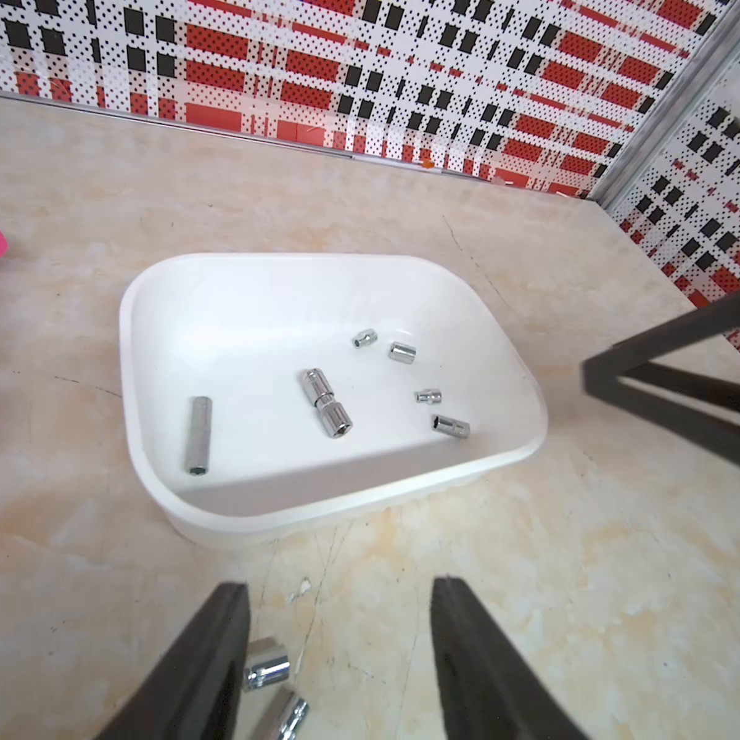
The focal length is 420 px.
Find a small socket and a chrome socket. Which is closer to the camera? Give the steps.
Small socket: at (403, 353), depth ≈ 34.1 cm
Chrome socket: at (333, 417), depth ≈ 28.8 cm
Comparison: 28.8 < 34.1
Closer to the camera: chrome socket
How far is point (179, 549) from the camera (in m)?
0.217
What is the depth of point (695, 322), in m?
0.161
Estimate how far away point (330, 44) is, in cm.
51.3
